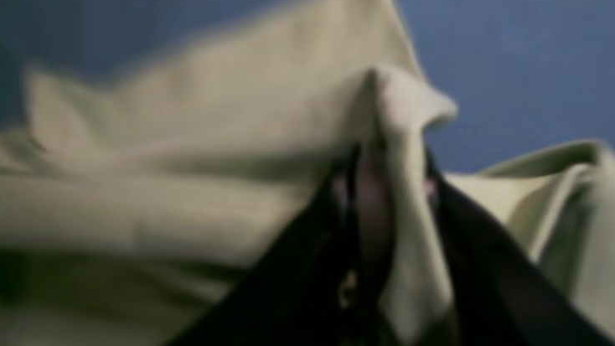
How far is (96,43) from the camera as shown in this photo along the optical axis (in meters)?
0.270

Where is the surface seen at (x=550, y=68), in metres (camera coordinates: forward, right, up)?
(0.182, 0.103, 0.045)

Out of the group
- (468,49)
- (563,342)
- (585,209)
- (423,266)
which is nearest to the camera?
(563,342)

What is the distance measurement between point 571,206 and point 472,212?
8.0 centimetres

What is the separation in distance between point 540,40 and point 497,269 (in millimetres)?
155

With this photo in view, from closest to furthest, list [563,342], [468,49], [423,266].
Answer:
[563,342] → [423,266] → [468,49]

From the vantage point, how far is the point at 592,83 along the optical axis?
0.174 meters

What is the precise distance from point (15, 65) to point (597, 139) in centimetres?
29.8

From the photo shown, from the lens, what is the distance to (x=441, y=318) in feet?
0.279

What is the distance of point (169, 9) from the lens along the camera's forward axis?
260mm

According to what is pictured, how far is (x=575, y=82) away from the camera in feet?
0.581

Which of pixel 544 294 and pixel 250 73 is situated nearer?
pixel 544 294

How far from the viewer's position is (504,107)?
185 mm

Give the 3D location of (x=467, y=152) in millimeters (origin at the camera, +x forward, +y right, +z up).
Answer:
(185, 67, 9)

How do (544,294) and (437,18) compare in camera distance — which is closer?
(544,294)

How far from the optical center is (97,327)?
0.198 meters

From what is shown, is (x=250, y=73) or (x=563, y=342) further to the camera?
(x=250, y=73)

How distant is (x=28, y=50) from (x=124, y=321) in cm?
17.2

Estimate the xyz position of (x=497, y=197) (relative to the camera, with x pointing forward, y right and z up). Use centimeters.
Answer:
(14.8, 6.5, -0.8)

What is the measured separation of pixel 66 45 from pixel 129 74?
46 mm

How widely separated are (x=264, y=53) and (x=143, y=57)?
8.0 centimetres

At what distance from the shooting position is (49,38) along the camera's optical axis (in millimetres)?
282

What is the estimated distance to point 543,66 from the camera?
0.184 metres
